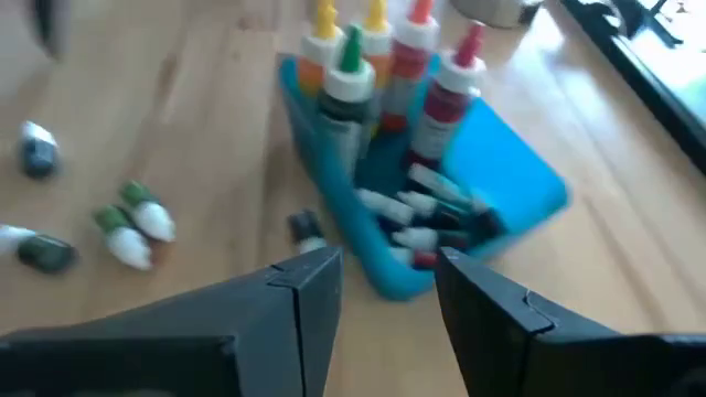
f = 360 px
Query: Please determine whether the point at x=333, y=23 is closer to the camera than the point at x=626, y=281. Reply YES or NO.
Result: YES
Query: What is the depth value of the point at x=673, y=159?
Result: It's roughly 349 mm from the lens.
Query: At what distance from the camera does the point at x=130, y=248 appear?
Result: 211 mm from the camera.
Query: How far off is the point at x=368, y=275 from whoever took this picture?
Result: It's 230 mm away.
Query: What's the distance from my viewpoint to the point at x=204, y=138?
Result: About 287 mm from the camera.
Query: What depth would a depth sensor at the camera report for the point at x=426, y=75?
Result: Roughly 271 mm from the viewpoint.
